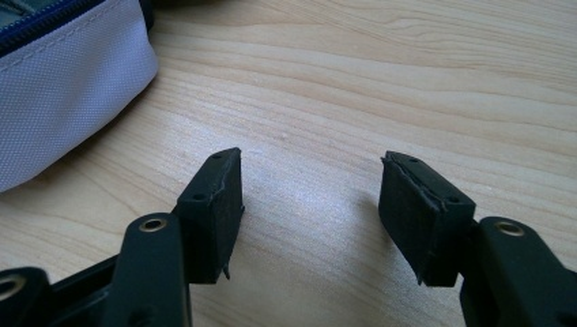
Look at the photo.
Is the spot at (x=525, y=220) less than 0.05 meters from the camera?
no
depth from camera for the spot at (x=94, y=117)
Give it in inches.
4.5 inches
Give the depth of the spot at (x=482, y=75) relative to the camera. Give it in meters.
0.145 meters
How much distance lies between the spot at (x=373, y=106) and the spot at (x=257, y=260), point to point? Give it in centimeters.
8.3 centimeters
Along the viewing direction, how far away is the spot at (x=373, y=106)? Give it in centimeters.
13.4 centimeters
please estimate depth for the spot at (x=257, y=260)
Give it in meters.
0.100 meters
